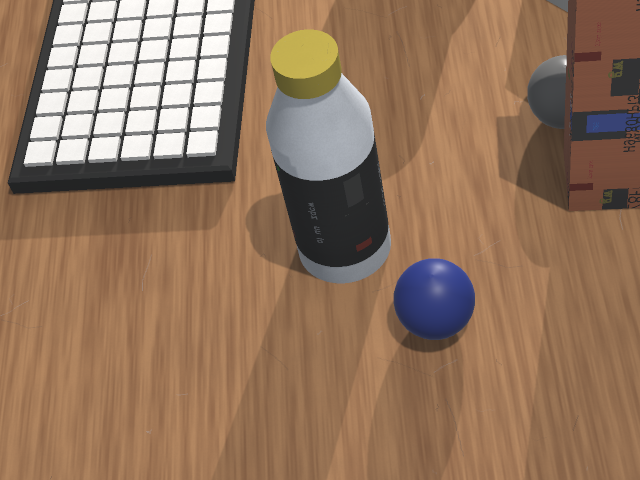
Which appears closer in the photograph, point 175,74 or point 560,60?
point 560,60

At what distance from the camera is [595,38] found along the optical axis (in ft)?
1.757

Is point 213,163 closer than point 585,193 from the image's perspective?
No

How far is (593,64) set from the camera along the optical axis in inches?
21.60

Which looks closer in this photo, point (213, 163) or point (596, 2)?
point (596, 2)

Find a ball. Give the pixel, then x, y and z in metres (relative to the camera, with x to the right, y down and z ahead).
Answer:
[434,299], at (0.054, 0.028, 0.573)

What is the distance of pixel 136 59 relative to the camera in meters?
0.731

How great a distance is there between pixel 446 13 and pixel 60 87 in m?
0.236

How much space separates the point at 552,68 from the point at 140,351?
0.263 meters

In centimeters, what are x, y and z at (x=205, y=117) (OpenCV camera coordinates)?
(-6.5, -7.0, 69.1)

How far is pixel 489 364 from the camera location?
59.0cm

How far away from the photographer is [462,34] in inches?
28.54

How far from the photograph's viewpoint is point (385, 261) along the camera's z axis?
0.635 meters

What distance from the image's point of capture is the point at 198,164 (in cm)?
67.4

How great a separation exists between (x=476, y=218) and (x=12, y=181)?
10.33 inches

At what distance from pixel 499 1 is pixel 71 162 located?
27.4cm

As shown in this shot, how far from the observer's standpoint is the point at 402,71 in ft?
2.342

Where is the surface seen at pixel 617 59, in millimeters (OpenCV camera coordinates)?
(134, -81, 545)
